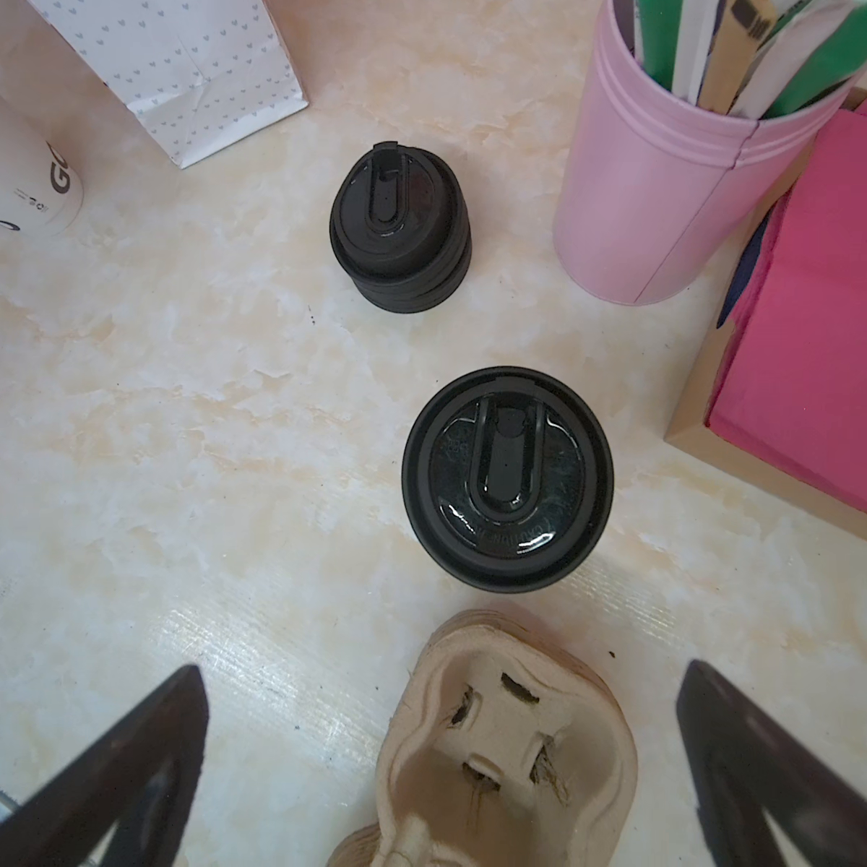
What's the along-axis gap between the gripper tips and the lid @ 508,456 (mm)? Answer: 106
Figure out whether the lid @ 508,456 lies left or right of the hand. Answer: right
